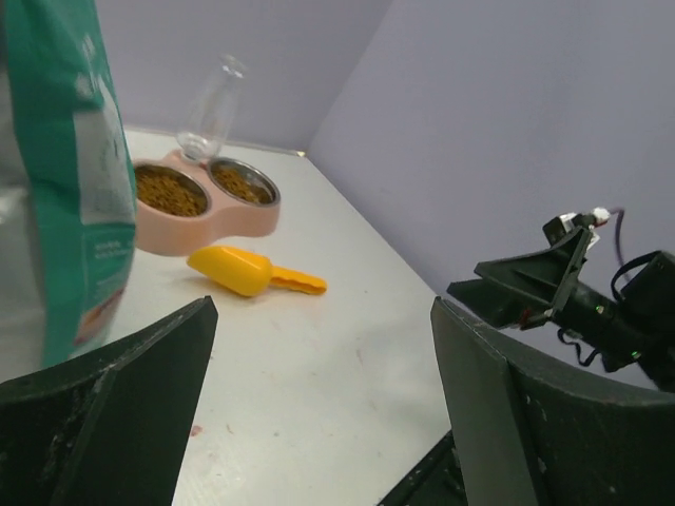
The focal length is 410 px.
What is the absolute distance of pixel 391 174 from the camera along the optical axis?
0.987 meters

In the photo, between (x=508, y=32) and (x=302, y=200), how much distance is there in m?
0.526

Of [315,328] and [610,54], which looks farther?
[610,54]

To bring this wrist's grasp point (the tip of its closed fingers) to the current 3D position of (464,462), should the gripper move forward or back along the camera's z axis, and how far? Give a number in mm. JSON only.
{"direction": "back", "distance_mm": 35}

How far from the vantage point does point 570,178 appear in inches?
30.01

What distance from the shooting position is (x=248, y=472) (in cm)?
39.0

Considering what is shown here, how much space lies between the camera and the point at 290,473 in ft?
1.357

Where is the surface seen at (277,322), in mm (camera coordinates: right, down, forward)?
(-85, 87, 563)

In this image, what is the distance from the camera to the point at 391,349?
25.86 inches

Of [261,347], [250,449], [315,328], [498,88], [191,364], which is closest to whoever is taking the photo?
[191,364]

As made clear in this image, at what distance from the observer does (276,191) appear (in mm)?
731

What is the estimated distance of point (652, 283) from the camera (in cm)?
41.3

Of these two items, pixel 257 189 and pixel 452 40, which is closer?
pixel 257 189

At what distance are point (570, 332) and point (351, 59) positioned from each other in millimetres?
805

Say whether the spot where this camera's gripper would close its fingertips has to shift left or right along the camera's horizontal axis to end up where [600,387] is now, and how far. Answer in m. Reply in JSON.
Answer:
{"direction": "right", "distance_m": 0.054}

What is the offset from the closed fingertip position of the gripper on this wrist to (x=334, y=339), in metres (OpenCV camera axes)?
(-0.002, 0.100, 0.451)

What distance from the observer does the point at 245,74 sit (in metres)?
0.831

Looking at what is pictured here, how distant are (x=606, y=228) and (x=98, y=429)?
0.840 meters

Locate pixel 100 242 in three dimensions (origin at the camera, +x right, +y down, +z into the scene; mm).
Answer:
(-128, -8, 218)

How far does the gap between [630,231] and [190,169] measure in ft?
2.445

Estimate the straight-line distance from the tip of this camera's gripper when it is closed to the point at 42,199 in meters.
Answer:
0.138

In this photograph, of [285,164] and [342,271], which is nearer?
[342,271]

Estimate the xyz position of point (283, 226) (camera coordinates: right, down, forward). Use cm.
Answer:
(-10.4, -5.8, 75.4)

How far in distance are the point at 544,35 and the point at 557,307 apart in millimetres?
607

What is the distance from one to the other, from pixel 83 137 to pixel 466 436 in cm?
18.5

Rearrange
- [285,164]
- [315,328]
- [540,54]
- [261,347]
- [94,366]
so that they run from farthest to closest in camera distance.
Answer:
[285,164], [540,54], [315,328], [261,347], [94,366]

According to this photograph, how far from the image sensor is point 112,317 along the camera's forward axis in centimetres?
27.3
